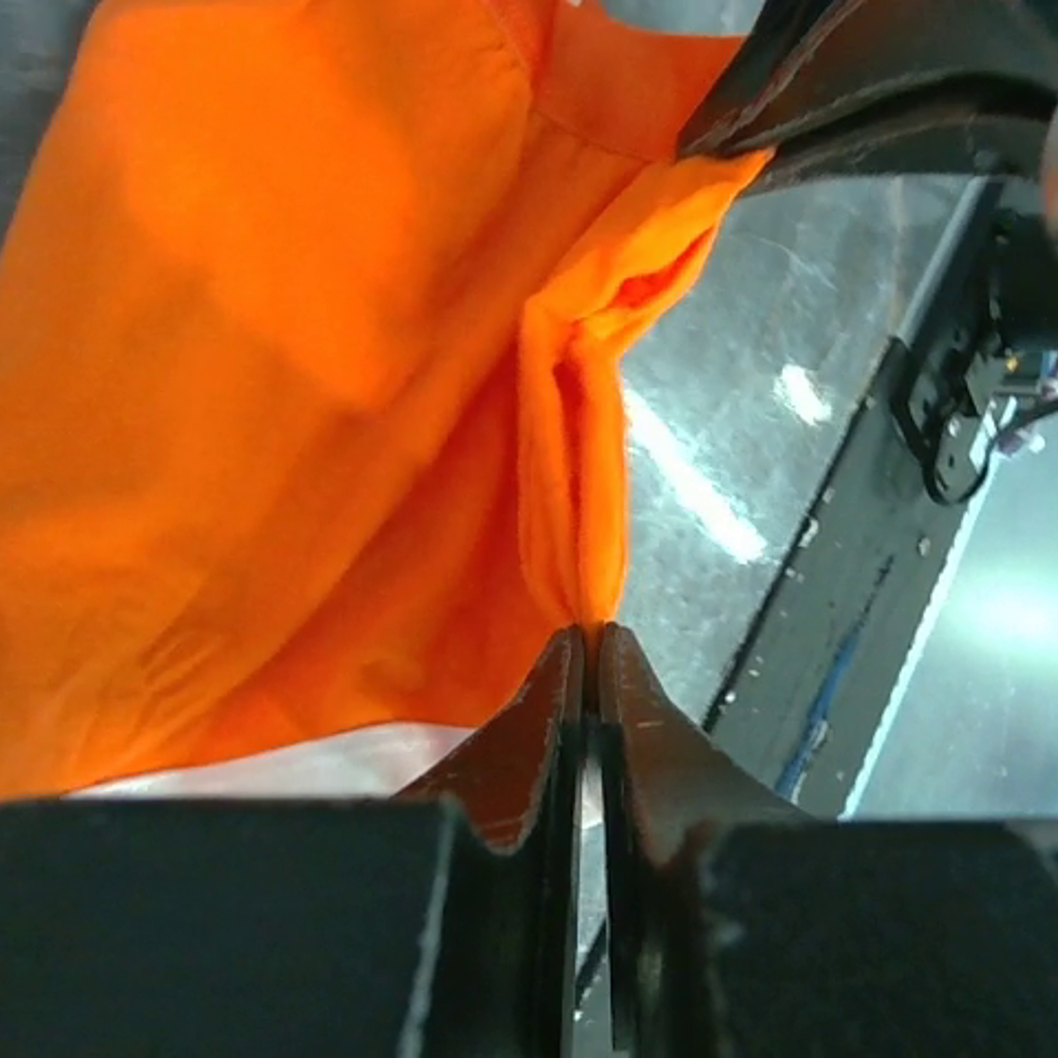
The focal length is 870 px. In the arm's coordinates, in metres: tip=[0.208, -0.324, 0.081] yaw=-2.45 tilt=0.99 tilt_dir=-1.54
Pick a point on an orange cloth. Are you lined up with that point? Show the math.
Orange cloth: pixel (258, 474)
Where the gripper would land if it went straight down: (425, 591)
Offset right in the image ≈ -0.030 m
Offset up in the image ≈ 0.027 m
Image right, in the arm's axes = (cos(yaw), sin(yaw)) = (cos(-2.45), sin(-2.45)) = (-0.770, -0.638)
Image up, in the arm's axes = (-sin(yaw), cos(yaw)) = (0.638, -0.770)
Move = offset right × image right + offset up × image up = -0.030 × (-0.770, -0.638) + 0.027 × (0.638, -0.770) = (0.040, -0.002) m
New position = tip + move = (0.208, -0.324) + (0.040, -0.002) = (0.248, -0.326) m
Distance to move = √(0.040² + (-0.002)²) = 0.040 m
Lined up (within 0.02 m)? 0.040 ≥ 0.02, so no
